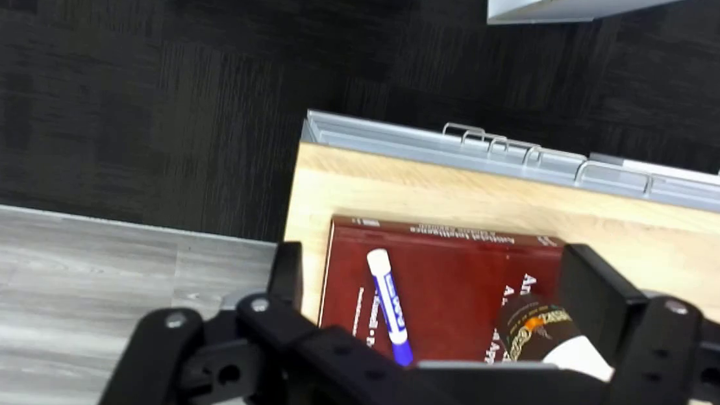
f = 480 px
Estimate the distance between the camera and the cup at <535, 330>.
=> 41 cm
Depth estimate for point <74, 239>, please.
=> 128 cm
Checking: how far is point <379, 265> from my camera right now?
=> 43 cm
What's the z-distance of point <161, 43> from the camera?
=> 120 cm
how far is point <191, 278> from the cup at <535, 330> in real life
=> 115 cm
